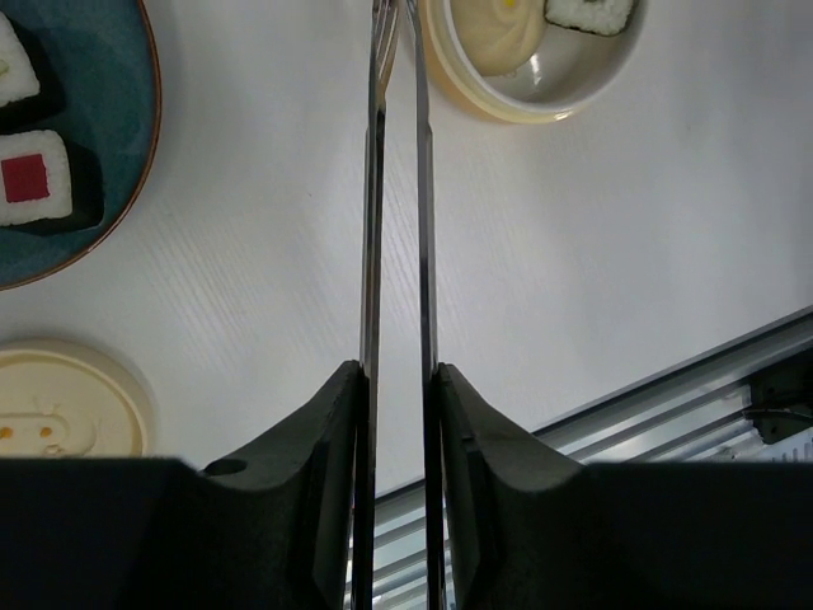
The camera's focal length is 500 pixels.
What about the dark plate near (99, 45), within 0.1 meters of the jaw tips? No.
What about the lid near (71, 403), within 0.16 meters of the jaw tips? No.
